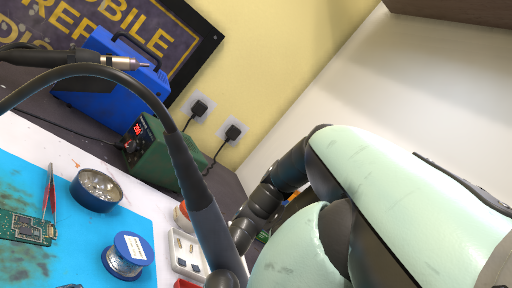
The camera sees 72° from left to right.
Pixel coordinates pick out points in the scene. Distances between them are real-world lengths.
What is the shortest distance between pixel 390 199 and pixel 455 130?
644 millimetres

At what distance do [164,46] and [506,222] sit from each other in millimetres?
929

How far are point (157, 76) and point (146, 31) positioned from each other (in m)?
0.215

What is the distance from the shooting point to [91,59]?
58.7 cm

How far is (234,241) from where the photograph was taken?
167mm

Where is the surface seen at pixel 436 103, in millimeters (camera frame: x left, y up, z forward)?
(-355, 80, 694)

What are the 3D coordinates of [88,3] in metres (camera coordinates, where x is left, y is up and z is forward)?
(0.391, 0.328, 0.823)

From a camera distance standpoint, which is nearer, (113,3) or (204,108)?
(113,3)

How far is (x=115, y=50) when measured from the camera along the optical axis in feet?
2.162

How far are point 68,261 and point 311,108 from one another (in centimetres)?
77.3

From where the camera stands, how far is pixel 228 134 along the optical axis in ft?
3.450

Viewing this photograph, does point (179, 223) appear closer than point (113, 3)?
Yes

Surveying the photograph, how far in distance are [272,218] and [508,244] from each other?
0.123 m

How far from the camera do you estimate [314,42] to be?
40.76 inches

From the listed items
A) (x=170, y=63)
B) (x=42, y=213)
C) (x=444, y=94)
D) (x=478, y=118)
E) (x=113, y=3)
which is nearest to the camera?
(x=42, y=213)

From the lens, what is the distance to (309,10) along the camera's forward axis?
0.992 m

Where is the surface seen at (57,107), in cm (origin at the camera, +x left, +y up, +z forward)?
(35.8, 6.6, 63.6)

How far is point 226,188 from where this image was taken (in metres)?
0.930

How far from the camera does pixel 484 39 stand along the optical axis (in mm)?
691

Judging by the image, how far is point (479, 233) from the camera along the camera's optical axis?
0.204 ft

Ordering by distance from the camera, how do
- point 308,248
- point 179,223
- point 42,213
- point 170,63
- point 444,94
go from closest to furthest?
point 308,248
point 42,213
point 179,223
point 444,94
point 170,63

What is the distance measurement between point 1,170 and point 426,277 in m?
0.458
